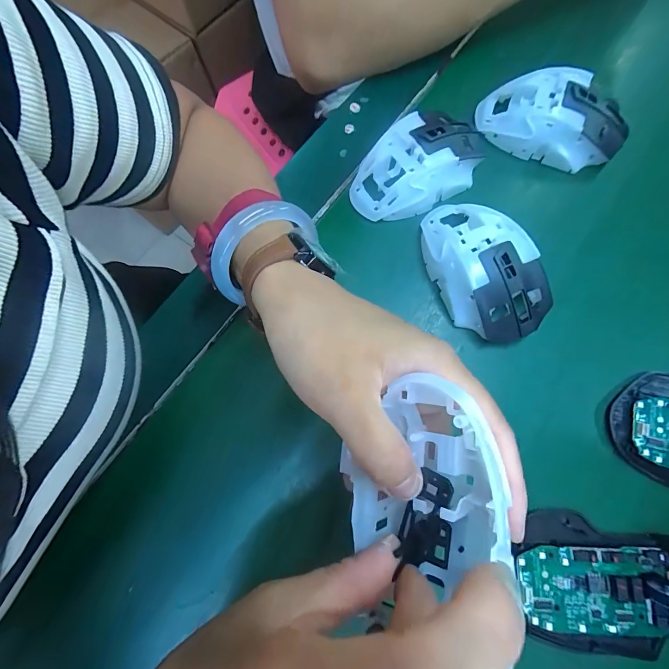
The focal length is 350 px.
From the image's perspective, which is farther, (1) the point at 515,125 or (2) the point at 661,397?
(1) the point at 515,125

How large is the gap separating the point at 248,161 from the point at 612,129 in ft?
0.944

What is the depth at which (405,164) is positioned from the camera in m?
0.268

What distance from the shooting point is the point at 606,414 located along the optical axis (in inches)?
9.68

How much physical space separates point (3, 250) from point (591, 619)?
35.8cm

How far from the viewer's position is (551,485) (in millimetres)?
241

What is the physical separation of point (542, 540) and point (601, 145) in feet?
0.993

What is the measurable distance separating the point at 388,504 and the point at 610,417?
0.612 feet

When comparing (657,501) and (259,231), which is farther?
(657,501)

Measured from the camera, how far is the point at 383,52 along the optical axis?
1.006 feet

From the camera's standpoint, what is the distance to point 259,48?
0.712 metres

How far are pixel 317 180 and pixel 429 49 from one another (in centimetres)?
15.9

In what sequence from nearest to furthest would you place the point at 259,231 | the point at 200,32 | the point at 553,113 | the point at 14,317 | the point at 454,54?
the point at 14,317, the point at 259,231, the point at 553,113, the point at 454,54, the point at 200,32

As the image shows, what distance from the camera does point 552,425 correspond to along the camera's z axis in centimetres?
24.9

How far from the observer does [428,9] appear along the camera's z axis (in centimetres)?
27.7

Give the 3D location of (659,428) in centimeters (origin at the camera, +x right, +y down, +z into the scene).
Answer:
(21.8, 6.3, 23.5)

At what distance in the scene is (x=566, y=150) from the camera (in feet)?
0.932

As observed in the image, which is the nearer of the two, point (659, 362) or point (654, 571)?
point (654, 571)

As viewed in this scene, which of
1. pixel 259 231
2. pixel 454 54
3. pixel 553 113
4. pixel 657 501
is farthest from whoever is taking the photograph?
pixel 454 54

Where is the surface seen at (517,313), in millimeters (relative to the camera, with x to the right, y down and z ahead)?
(129, -14, 247)

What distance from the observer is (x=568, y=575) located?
0.705ft

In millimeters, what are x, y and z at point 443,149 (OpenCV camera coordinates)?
(83, -141, 267)

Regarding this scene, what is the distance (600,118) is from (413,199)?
159 millimetres
